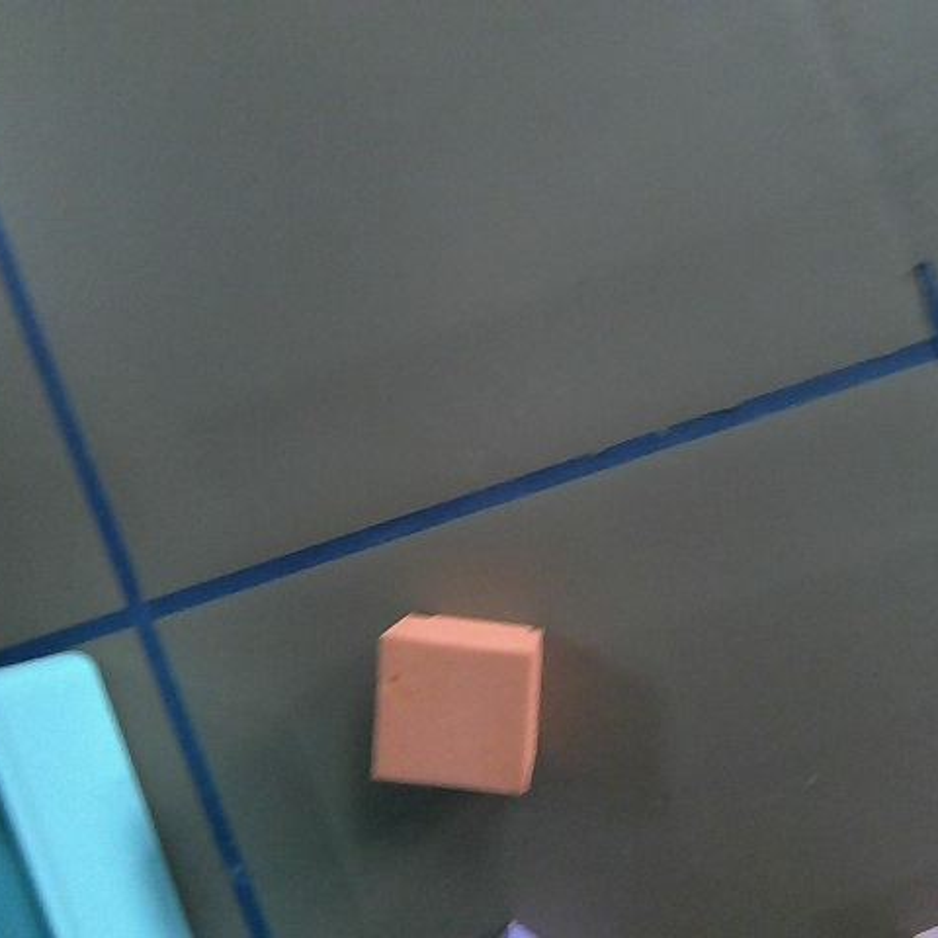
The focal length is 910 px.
the block at (458, 679) breadth: 0.067m.
